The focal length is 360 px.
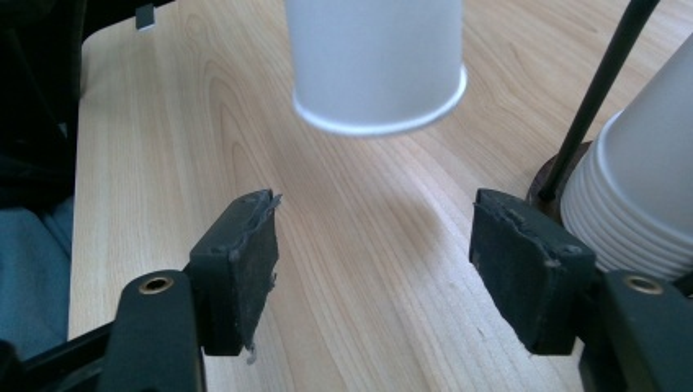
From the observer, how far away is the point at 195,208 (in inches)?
9.35

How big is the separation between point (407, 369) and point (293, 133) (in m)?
0.173

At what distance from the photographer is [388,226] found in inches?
8.16

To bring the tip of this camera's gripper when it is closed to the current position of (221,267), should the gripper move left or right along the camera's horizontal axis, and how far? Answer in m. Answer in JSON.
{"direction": "left", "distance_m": 0.032}

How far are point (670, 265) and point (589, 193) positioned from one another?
38 mm

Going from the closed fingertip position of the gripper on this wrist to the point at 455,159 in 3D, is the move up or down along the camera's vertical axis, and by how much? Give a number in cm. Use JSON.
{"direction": "up", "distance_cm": 3.0}

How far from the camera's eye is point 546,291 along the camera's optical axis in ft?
0.230

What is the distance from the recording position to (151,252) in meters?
0.225

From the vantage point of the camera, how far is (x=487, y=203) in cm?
9.5

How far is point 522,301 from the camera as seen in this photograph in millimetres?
79

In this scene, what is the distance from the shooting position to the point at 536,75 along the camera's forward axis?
25.3cm

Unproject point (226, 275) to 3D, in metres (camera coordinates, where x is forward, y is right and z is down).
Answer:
(0.067, -0.023, 0.015)

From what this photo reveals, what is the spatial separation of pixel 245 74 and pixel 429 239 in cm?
21.6

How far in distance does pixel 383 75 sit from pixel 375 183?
0.338ft

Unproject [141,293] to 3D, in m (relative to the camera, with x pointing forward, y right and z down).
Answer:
(0.063, -0.037, 0.018)

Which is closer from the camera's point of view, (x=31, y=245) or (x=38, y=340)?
(x=38, y=340)

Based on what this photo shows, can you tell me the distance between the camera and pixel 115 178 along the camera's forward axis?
266 mm

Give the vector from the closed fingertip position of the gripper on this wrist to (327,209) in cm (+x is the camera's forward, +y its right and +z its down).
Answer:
(10.8, -2.0, 0.2)

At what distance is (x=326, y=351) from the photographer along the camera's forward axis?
0.574ft

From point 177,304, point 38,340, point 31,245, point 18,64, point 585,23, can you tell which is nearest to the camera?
point 177,304

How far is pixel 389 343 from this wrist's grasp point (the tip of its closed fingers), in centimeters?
9.0

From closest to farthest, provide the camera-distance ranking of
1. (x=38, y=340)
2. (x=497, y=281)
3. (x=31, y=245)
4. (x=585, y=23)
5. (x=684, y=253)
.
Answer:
(x=497, y=281)
(x=684, y=253)
(x=38, y=340)
(x=31, y=245)
(x=585, y=23)

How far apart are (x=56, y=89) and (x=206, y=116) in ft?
0.566

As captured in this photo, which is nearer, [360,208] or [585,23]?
[360,208]

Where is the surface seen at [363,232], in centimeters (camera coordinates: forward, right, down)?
(20.8, 1.1, 2.2)

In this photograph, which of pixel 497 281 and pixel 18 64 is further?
pixel 18 64

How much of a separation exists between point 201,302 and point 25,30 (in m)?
0.380
